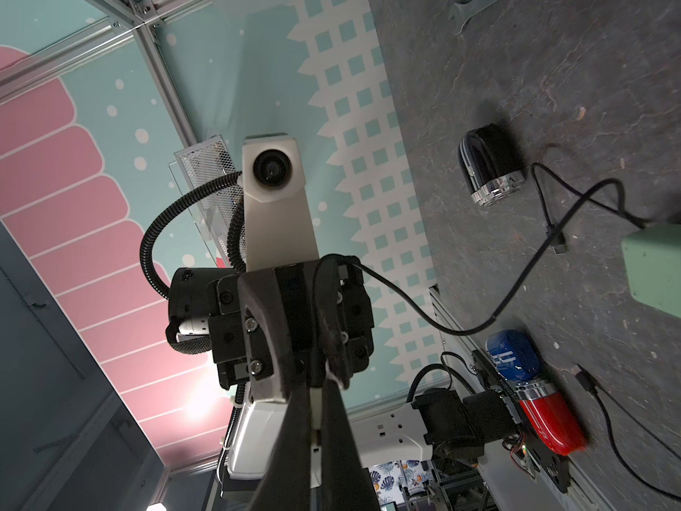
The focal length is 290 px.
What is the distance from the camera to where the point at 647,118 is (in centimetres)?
17.3

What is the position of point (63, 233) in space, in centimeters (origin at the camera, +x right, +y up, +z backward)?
(-68.3, 5.1, -63.3)

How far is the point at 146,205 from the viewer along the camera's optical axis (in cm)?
63.1

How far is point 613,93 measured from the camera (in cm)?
18.4

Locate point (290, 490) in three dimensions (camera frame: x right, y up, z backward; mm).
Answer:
(-11, -47, -62)

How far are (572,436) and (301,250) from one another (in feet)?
1.151

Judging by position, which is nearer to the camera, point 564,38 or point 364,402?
point 564,38

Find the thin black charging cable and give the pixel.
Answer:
(438, 328)

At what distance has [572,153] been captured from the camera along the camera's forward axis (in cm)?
22.4

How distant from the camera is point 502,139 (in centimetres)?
27.8

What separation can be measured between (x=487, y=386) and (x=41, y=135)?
1.026m

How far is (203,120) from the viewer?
0.590 metres

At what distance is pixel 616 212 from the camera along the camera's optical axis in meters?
0.210

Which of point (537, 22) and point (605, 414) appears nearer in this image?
point (537, 22)

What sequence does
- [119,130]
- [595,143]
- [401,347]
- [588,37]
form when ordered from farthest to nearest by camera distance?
[401,347] > [119,130] > [595,143] > [588,37]

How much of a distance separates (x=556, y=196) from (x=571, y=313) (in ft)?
0.345

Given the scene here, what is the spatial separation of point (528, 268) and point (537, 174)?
0.328ft

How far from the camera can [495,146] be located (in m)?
0.276
